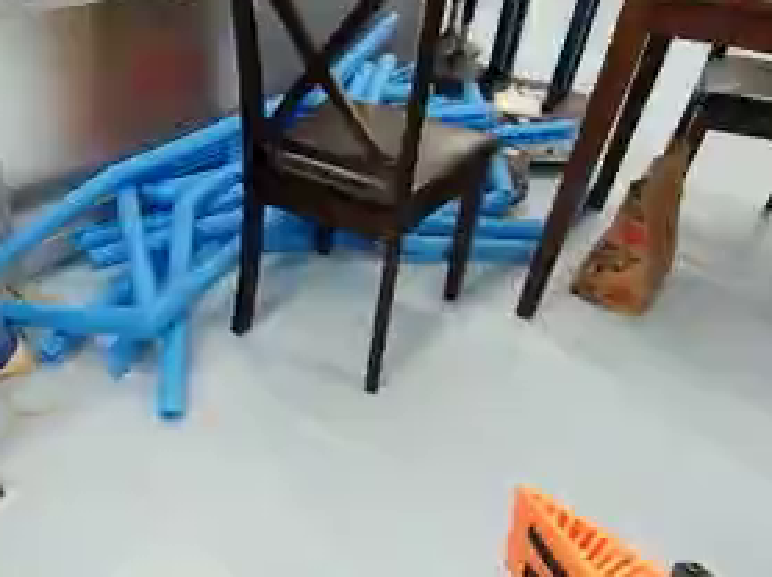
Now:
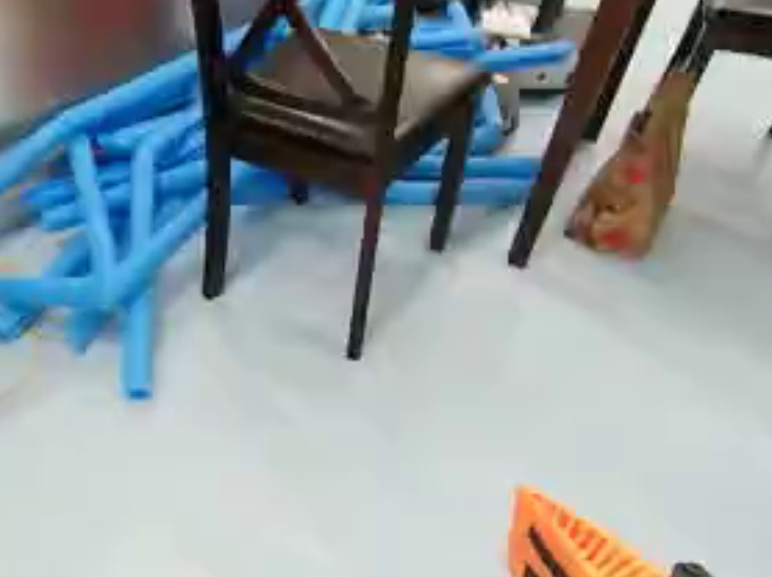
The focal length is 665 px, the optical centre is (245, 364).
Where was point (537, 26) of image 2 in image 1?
[546, 106]
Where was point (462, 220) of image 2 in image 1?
[473, 275]
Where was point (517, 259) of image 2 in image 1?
[524, 310]
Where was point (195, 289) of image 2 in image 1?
[225, 325]
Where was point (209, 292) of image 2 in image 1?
[238, 328]
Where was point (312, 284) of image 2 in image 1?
[333, 325]
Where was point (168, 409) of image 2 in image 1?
[197, 428]
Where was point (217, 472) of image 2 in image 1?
[242, 487]
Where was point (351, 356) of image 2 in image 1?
[368, 389]
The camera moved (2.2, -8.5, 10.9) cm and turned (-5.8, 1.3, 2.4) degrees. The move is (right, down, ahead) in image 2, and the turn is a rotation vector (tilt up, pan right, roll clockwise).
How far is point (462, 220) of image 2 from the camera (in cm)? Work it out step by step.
Match in image 1: (473, 275)
Lens distortion: small
With the camera's turn undone = (473, 275) rotated by (5.8, -1.3, -2.4) degrees = (455, 197)
Shift in y = 197 - 220 = -23 px
Pixels from centre = 197 - 364 = -167 px
Depth = (focal length * move down - pixels from centre * move ahead) / shift = (665 * (-8.5) - (-167) * 10.9) / (-23) = (-5652.5 - (-1820.3)) / (-23) = -3832.2 / (-23) = 166.6 cm
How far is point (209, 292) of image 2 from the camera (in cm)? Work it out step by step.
Match in image 1: (238, 328)
Lens distortion: small
With the camera's turn undone = (238, 328) rotated by (5.8, -1.3, -2.4) degrees = (220, 261)
Shift in y = 261 - 292 = -31 px
Pixels from centre = 261 - 364 = -103 px
Depth = (focal length * move down - pixels from centre * move ahead) / shift = (665 * (-8.5) - (-103) * 10.9) / (-31) = (-5652.5 - (-1122.7)) / (-31) = -4529.8 / (-31) = 146.1 cm
